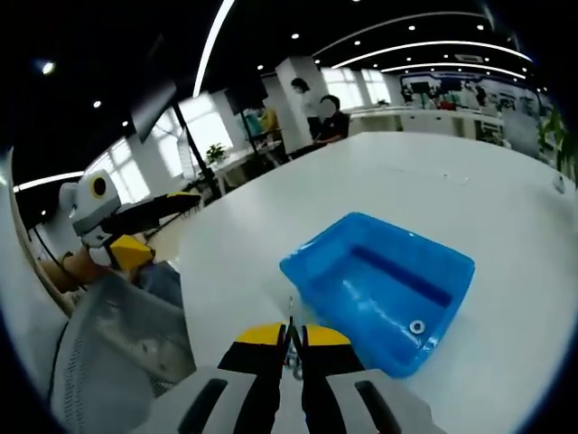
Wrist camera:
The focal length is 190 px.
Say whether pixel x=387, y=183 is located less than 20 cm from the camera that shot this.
no
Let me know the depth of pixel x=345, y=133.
~183.0 cm
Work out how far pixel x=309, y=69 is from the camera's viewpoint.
~286.8 cm
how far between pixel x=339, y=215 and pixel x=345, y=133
~188.4 cm
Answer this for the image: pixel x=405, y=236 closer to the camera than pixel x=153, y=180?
yes
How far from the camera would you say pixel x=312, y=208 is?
~39.8 cm
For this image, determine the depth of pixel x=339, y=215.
~34.4 cm
